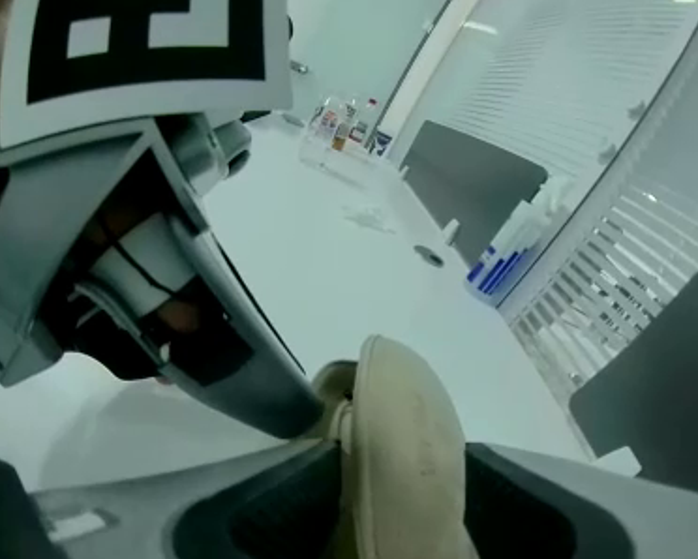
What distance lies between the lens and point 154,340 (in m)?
0.075

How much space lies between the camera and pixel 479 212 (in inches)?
23.38

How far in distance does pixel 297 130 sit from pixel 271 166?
584 mm

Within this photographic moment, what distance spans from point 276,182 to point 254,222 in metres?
0.179

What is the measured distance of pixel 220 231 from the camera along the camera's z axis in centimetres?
32.6

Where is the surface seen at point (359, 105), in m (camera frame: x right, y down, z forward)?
(0.022, -0.656, 0.993)

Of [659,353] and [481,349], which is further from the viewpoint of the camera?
[481,349]

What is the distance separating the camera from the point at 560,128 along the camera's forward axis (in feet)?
1.483

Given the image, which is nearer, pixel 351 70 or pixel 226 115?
pixel 226 115

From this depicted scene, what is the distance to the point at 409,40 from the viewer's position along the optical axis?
1.913 meters

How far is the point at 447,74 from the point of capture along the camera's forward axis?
3.666 ft

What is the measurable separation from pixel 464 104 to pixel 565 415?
3.364 ft

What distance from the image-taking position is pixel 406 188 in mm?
1016

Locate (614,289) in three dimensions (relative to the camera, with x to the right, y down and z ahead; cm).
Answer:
(37.4, 0.9, 29.7)

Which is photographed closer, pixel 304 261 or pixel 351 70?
pixel 304 261

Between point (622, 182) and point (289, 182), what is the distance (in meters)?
0.589

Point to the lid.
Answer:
(409, 496)

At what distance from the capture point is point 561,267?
0.392 meters
